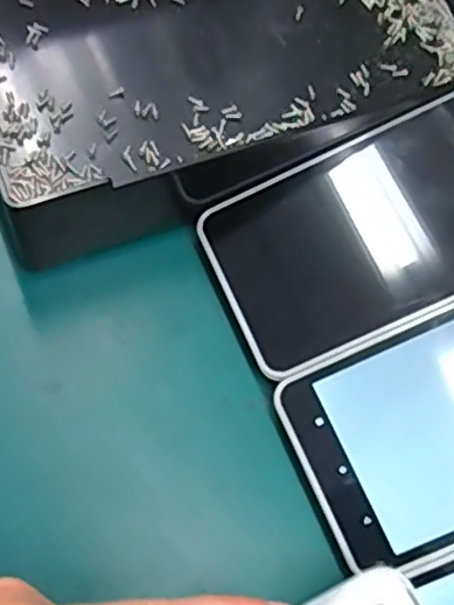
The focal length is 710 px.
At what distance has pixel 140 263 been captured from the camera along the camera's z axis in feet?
1.01

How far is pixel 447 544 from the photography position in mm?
256

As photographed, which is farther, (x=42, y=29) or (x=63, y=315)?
(x=42, y=29)

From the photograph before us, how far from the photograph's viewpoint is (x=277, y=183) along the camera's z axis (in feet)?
1.02

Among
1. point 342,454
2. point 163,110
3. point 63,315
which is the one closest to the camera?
point 342,454

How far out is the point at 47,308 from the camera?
29.8 cm

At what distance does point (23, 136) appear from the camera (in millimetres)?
323

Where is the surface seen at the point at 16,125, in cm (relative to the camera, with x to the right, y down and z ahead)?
(-9.7, -8.1, 32.4)

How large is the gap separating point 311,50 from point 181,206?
115 mm

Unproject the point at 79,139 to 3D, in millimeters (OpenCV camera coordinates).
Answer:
(-68, -75, 326)

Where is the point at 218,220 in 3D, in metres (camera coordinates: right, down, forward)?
(-0.004, -0.036, 0.310)

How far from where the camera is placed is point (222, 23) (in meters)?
0.36

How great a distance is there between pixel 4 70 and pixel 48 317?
0.419 ft

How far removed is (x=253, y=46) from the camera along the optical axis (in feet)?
1.18

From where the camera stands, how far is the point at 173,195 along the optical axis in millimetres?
311

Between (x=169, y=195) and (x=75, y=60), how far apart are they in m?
0.09

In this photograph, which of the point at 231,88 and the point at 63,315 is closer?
the point at 63,315

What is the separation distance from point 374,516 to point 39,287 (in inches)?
6.39

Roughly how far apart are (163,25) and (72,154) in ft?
0.30

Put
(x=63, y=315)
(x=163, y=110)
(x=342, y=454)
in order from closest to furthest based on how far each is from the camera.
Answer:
(x=342, y=454)
(x=63, y=315)
(x=163, y=110)

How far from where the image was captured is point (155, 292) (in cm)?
30.4

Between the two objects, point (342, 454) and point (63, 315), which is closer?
point (342, 454)

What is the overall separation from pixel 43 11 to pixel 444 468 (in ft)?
0.94
